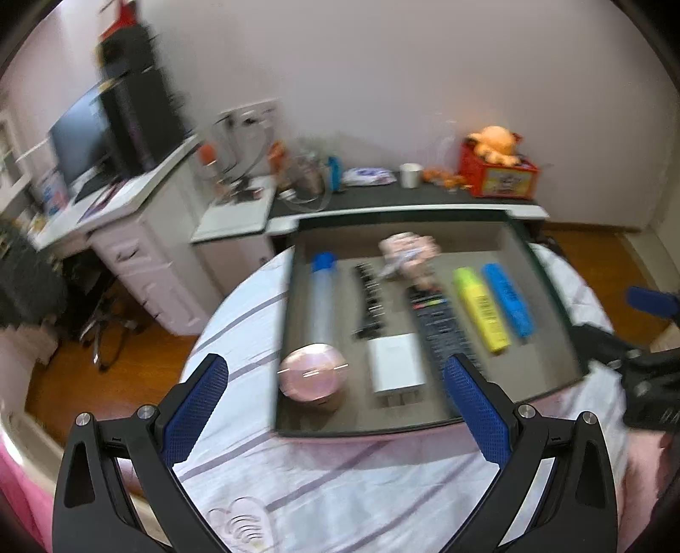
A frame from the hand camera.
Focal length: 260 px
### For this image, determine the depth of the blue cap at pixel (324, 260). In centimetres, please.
29.3 cm, roughly.

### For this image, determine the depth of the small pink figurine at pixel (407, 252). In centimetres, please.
26.6 cm, roughly.

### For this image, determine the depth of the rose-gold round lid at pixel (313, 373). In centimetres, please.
18.2 cm, roughly.

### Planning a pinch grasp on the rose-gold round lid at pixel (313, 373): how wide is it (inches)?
That'd be about 2.0 in.

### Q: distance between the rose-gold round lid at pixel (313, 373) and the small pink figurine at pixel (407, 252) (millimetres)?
Around 158 mm, point to point.

